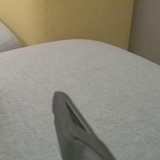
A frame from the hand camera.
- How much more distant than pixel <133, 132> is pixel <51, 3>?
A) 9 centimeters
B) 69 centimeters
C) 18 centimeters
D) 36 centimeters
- D
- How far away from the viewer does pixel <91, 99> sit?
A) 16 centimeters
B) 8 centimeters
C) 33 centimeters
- C
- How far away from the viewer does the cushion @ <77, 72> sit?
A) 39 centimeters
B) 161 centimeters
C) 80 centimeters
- A
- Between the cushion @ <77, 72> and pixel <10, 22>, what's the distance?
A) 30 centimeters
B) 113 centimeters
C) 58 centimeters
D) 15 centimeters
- C
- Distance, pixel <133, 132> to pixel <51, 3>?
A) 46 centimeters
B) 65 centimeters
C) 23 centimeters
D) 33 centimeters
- A
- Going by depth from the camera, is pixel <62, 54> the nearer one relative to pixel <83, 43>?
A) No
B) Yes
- B
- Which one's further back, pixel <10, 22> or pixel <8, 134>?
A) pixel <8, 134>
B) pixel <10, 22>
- B
